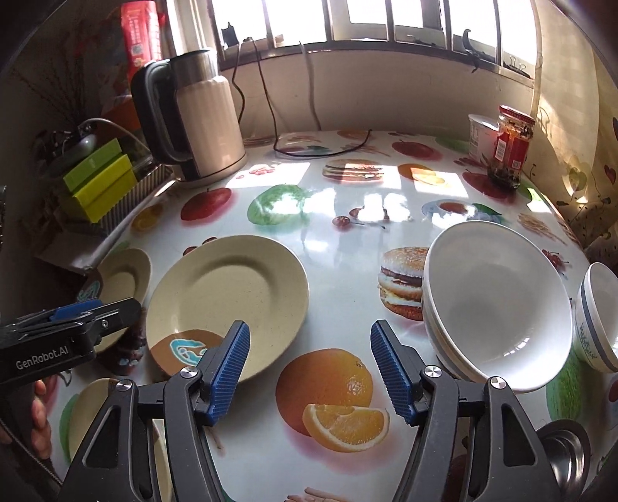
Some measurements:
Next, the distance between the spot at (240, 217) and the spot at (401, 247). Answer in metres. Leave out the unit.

0.193

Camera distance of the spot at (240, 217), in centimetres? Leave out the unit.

28.4

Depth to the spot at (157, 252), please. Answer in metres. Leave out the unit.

0.261

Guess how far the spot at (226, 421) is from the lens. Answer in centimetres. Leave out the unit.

13.2

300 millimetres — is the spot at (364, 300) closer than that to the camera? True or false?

true

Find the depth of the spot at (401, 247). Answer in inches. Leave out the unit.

8.6

